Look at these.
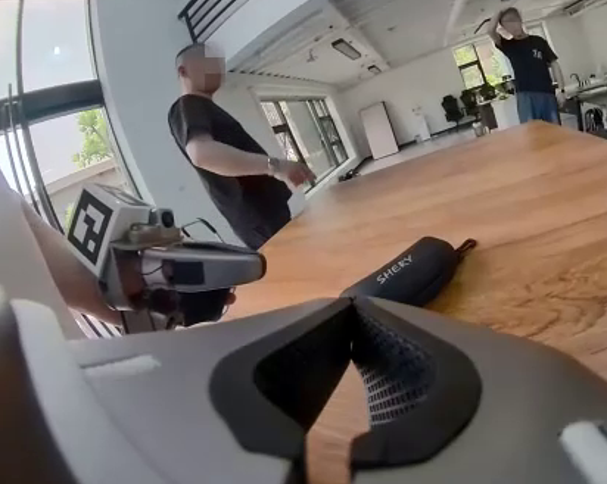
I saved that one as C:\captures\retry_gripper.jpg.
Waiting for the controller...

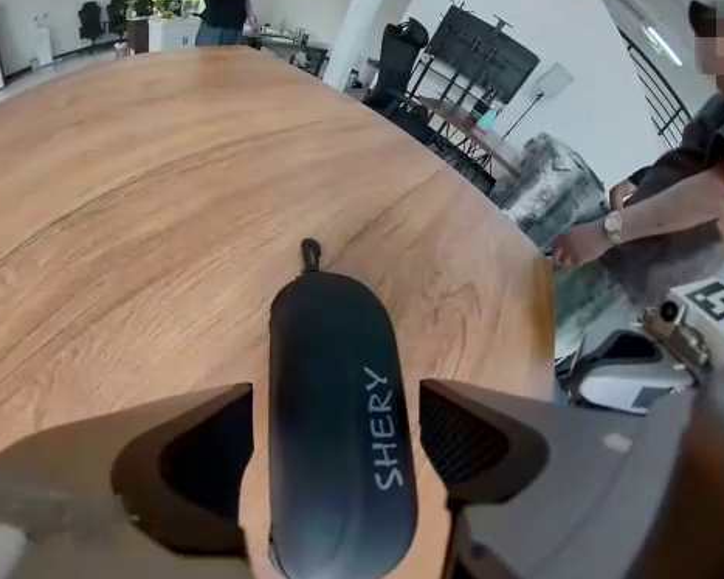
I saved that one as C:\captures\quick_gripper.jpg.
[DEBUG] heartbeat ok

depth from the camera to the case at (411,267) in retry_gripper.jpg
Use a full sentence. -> The case at (411,267) in retry_gripper.jpg lies at roughly 0.236 m from the camera.
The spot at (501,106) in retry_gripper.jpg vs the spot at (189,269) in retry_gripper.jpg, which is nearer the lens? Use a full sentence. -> Between the spot at (501,106) in retry_gripper.jpg and the spot at (189,269) in retry_gripper.jpg, the one that comes first in depth is the spot at (189,269) in retry_gripper.jpg.
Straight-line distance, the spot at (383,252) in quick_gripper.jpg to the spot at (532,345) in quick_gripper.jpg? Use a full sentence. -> A straight line from the spot at (383,252) in quick_gripper.jpg to the spot at (532,345) in quick_gripper.jpg would be 0.228 m long.
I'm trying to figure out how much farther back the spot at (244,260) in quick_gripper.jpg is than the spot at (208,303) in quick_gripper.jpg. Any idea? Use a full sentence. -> Depth-wise, the spot at (244,260) in quick_gripper.jpg exceeds the spot at (208,303) in quick_gripper.jpg by 0.025 m.
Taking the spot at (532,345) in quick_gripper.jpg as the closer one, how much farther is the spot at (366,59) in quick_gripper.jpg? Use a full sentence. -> Compared with the spot at (532,345) in quick_gripper.jpg, the spot at (366,59) in quick_gripper.jpg is farther from the lens by 1.986 m.
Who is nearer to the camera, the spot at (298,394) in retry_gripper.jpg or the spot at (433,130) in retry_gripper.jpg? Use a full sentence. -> When the spot at (298,394) in retry_gripper.jpg and the spot at (433,130) in retry_gripper.jpg are compared by distance to the camera, the closer is the spot at (298,394) in retry_gripper.jpg.
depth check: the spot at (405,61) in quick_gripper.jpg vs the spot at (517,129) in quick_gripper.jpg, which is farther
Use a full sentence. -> Of the pair the spot at (405,61) in quick_gripper.jpg and the spot at (517,129) in quick_gripper.jpg, the one farther out is the spot at (517,129) in quick_gripper.jpg.
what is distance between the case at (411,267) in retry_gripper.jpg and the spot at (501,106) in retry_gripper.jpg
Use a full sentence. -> The segment joining the case at (411,267) in retry_gripper.jpg and the spot at (501,106) in retry_gripper.jpg has a length of 3.677 m.
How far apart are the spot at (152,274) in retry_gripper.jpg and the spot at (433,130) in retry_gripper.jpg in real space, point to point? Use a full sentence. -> The vector from the spot at (152,274) in retry_gripper.jpg to the spot at (433,130) in retry_gripper.jpg has a length of 6.017 m.
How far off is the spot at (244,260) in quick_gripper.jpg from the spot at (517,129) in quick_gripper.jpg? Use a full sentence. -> The spot at (244,260) in quick_gripper.jpg lies at a distance from the spot at (517,129) in quick_gripper.jpg of about 3.242 m.
